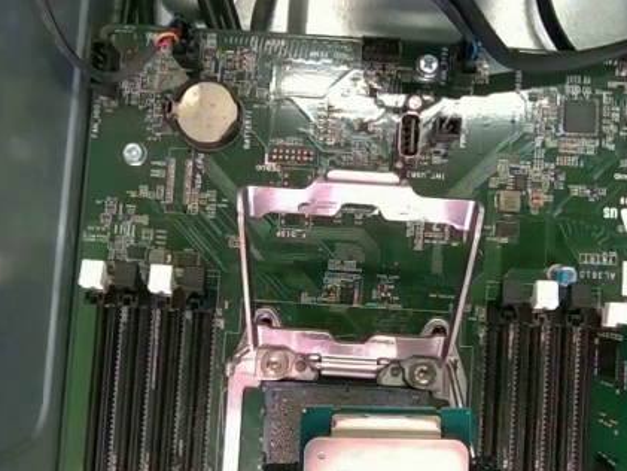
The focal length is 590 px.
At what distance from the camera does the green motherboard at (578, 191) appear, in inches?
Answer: ~7.5 in.
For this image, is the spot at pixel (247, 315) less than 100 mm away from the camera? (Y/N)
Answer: N.
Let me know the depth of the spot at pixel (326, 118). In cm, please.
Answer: ~19.6 cm.
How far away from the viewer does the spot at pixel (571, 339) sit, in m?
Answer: ~0.180 m.
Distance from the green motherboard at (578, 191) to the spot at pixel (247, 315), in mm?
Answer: ~115 mm.
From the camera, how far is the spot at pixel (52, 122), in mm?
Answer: ~183 mm.
